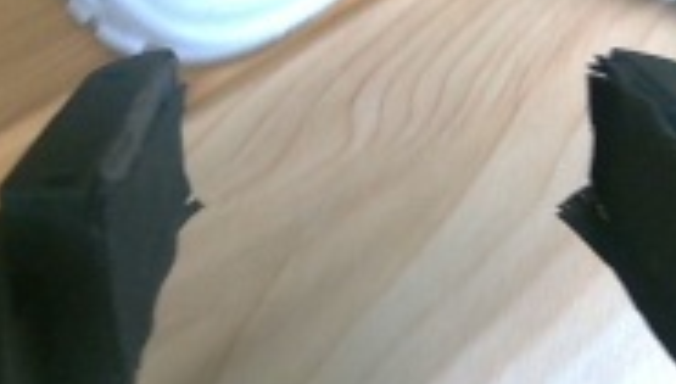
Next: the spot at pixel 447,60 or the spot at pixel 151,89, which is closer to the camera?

The spot at pixel 151,89.

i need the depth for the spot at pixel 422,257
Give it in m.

0.200 m.

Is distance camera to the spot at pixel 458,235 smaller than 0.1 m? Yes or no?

No.

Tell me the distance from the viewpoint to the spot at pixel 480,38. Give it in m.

0.221 m.

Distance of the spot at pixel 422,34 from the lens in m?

0.221 m.

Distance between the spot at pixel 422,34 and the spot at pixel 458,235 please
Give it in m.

0.059 m.

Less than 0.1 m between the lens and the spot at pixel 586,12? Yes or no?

No.

